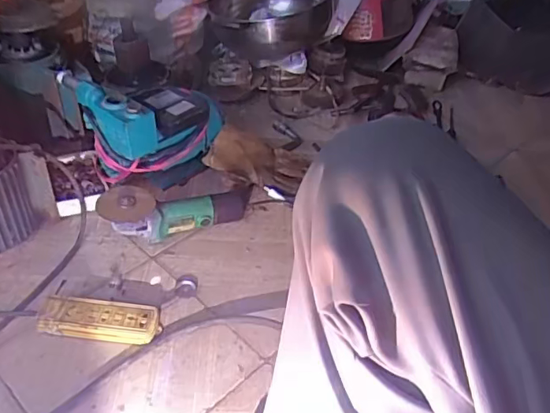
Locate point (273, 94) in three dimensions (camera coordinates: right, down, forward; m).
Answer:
(-0.003, -0.310, 1.406)

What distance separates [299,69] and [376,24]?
0.352 metres

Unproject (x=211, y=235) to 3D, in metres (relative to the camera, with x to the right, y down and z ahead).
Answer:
(-0.121, 0.055, 0.970)

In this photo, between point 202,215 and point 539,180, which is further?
point 539,180

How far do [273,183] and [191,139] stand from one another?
0.190m

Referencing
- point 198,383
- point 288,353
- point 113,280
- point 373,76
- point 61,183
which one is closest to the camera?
point 288,353

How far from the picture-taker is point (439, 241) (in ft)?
1.155

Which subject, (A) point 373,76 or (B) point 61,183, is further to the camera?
(A) point 373,76

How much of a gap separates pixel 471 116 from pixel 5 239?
1178 mm

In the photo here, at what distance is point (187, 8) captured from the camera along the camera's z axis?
124.2 cm

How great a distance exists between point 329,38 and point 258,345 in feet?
3.098

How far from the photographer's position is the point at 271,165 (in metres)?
1.098

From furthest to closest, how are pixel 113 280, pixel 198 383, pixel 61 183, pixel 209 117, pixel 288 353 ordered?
pixel 209 117 → pixel 61 183 → pixel 113 280 → pixel 198 383 → pixel 288 353

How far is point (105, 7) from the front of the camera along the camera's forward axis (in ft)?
3.751

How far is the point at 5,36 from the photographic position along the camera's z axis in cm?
104.8

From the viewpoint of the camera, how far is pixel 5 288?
83.8cm

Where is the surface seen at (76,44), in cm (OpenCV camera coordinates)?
(-51.5, -42.1, 132.3)

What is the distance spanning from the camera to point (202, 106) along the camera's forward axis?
1.050 m

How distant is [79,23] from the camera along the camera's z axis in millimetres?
1264

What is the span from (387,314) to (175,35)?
3.782 feet

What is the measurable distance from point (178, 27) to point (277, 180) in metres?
0.529

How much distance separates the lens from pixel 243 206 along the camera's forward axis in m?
1.008
